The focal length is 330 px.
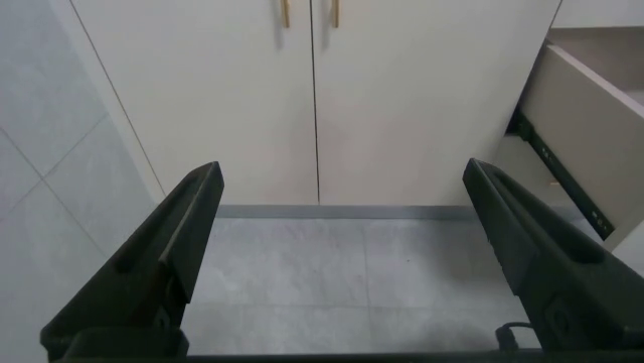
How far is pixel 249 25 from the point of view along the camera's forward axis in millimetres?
550

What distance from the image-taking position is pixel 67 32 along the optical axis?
1.791ft

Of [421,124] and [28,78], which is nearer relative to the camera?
[28,78]

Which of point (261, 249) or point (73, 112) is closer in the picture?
point (73, 112)

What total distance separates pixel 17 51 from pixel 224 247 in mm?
591

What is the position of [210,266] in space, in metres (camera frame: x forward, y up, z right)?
(0.859, -0.211, -0.289)

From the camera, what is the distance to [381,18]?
54.3cm

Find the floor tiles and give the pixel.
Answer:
(301, 282)

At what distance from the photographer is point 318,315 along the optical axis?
76.3 centimetres

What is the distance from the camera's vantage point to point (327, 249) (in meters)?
0.893

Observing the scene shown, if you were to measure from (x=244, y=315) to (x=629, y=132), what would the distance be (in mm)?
775

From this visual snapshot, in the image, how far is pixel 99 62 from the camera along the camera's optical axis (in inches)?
22.98

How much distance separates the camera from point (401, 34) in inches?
22.11

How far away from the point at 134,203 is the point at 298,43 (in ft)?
1.678

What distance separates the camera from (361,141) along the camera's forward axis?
2.355 ft

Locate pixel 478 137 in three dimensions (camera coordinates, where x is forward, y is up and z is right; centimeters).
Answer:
(71.0, 10.5, 34.4)

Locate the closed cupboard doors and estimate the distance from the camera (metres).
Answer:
(313, 91), 0.635 metres

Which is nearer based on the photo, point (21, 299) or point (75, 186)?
point (21, 299)

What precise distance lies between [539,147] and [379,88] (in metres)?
0.322
